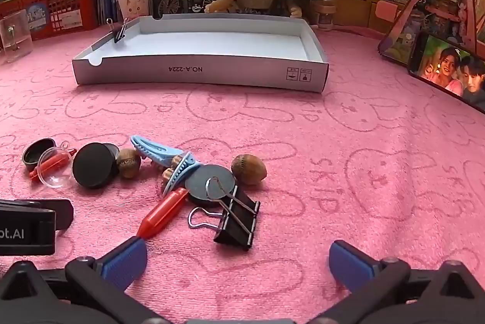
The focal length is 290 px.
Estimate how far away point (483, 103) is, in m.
0.314
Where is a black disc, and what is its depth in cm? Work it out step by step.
Position in the image: (195, 182)
Edges: (188, 196), (231, 172)
Apparent span = √((231 − 188)² + (196 − 172)²) = 49 px
Real span ≈ 3.4 cm
Distance = focal length × real span / apparent span = 290 × 3.4 / 49 = 20.1 cm
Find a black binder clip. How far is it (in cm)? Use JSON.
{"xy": [236, 226], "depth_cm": 16.1}
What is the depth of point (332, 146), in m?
0.233
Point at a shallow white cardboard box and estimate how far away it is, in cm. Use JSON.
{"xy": [201, 55], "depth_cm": 28.3}
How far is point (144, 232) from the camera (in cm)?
16.0
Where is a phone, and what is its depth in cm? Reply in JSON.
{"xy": [438, 62], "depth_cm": 34.7}
